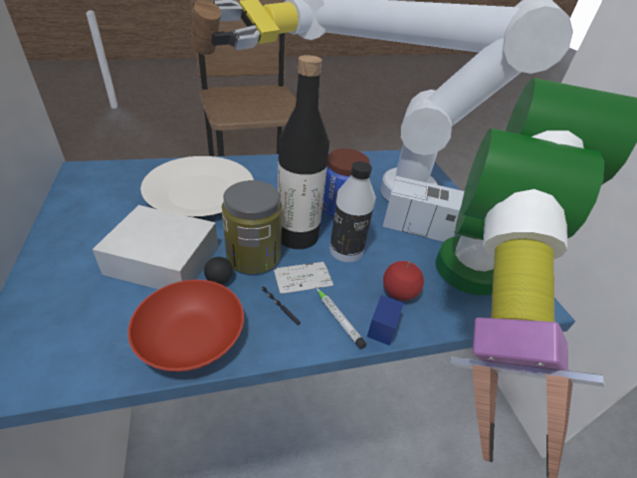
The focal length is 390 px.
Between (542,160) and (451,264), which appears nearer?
(542,160)

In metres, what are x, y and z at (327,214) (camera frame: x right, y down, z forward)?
(0.018, -0.047, 0.752)

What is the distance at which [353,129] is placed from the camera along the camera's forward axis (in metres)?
2.733

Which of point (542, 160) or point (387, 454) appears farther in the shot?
point (387, 454)

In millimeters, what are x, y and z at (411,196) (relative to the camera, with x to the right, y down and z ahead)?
(166, -75, 688)

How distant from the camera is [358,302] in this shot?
591 mm

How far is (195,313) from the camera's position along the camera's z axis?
54.4 centimetres

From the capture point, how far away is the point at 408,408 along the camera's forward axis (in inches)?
48.36

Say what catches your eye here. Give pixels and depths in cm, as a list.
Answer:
- block [385,320]: 52.0 cm
- card [303,277]: 61.9 cm
- bowl [185,325]: 52.8 cm
- jar [252,226]: 54.5 cm

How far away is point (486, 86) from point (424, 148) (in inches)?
5.49

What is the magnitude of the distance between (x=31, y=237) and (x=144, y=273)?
238 mm

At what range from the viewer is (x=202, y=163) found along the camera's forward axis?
0.821 metres

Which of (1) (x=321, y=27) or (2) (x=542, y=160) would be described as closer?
(2) (x=542, y=160)

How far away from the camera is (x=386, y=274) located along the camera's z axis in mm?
585

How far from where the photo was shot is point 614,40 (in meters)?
0.841

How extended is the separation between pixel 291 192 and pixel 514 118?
1.032 feet

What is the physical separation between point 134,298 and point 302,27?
658 millimetres

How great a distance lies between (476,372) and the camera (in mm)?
318
